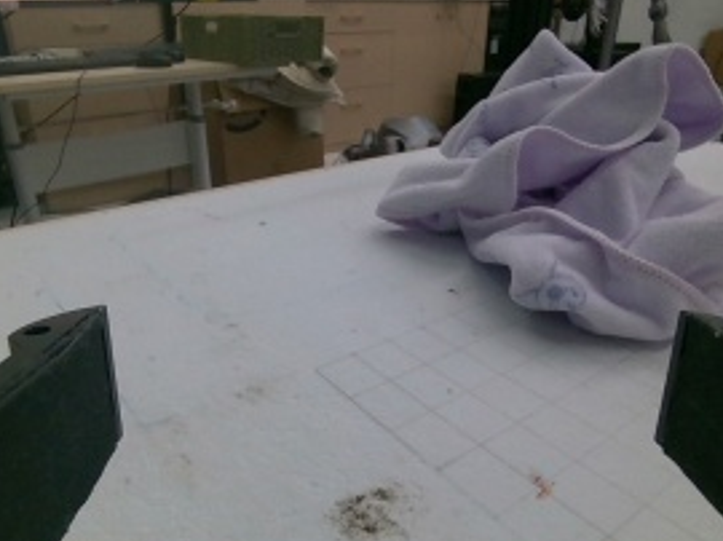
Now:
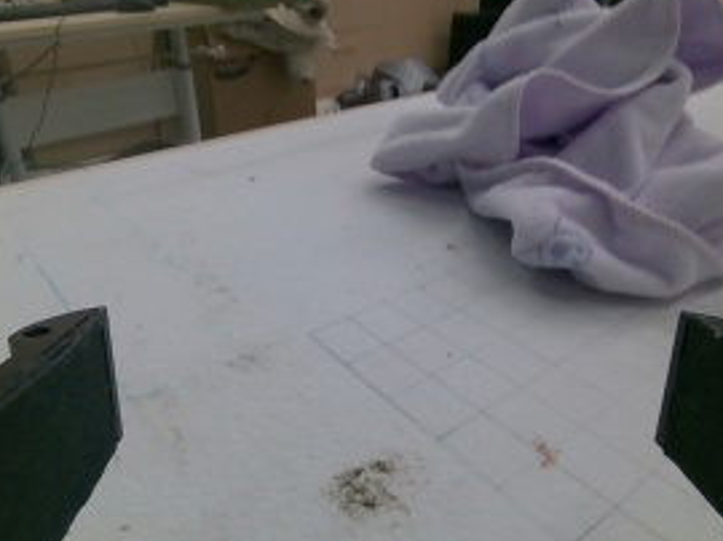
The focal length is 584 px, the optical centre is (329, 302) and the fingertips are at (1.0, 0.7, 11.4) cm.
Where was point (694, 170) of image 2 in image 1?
[683, 220]
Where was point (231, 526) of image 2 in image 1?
out of view
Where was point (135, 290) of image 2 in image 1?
[148, 324]
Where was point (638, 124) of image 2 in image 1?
[630, 178]
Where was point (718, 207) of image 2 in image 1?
[706, 255]
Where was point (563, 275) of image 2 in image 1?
[560, 318]
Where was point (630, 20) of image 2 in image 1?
[621, 82]
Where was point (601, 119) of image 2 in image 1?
[595, 173]
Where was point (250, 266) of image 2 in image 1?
[259, 305]
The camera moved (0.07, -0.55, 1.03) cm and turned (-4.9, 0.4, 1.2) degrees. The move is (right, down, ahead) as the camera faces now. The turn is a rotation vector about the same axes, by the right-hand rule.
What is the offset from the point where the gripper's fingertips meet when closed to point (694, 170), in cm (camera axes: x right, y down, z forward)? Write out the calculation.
Match in image 1: (683, 220)
Lens distortion: small
Corrected for the turn = (683, 220) rotated by (4.9, -0.4, -1.2) degrees = (681, 161)
Parallax in x = 681 − 694 = -13 px
Pixels from centre = 681 − 329 = 352 px
Depth = (focal length × move right − pixels from centre × move ahead) ÷ parallax = (584 × 0.07 − 352 × 1.03) ÷ (-13) = (40.88 − 362.56) ÷ (-13) = -321.68 ÷ (-13) = 24.7 cm
Right of the camera ≈ 15.6 cm
Down from the camera ≈ -5.7 cm
Offset = (right, down, depth) − fingertips = (15.6, -5.7, 24.7) − (1.0, 0.7, 11.4) = (14.6, -6.4, 13.3) cm
Between the fingers? no
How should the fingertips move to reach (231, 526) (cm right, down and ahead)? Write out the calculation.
Match in image 1: out of view, so can't triangulate
Depth by eye ≈ 15.5 cm
Right of the camera = (x − centre x) × depth ÷ focal length = (231 − 329) × 15.5 ÷ 584 = -2.6 cm
Down from the camera = (y − centre y) × depth ÷ focal length = (526 − 302) × 15.5 ÷ 584 = 5.9 cm
Offset = (right, down, depth) − fingertips = (-2.6, 5.9, 15.5) − (1.0, 0.7, 11.4) = (-3.6, 5.2, 4.1) cm
Between the fingers? no
